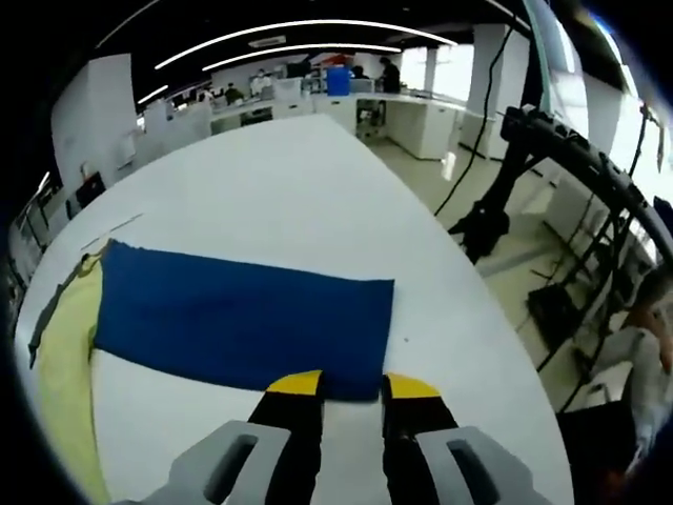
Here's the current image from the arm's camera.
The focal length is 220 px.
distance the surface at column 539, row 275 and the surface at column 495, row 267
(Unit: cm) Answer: 42.9 centimetres
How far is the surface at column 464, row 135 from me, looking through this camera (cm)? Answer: 273.6 centimetres
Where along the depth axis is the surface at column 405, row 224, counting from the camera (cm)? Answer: 23.2 centimetres
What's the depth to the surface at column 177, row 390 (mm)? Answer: 111 millimetres
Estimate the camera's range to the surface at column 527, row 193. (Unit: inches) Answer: 82.1 inches
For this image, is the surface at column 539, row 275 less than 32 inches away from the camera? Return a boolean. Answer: false
